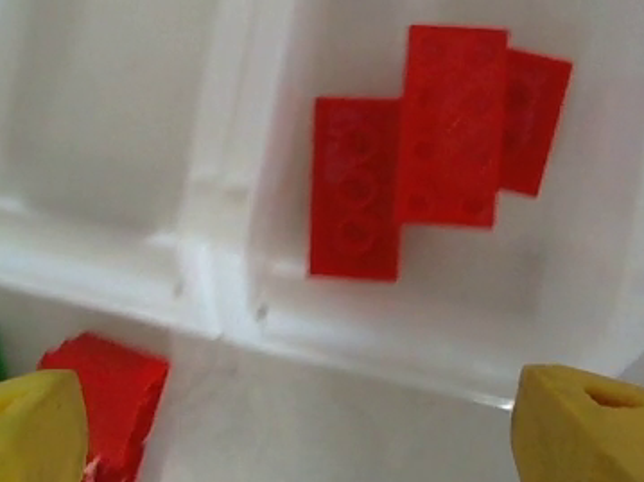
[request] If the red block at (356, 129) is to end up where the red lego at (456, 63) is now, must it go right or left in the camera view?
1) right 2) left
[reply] 1) right
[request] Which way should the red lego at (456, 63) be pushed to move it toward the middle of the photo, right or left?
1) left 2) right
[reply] 1) left
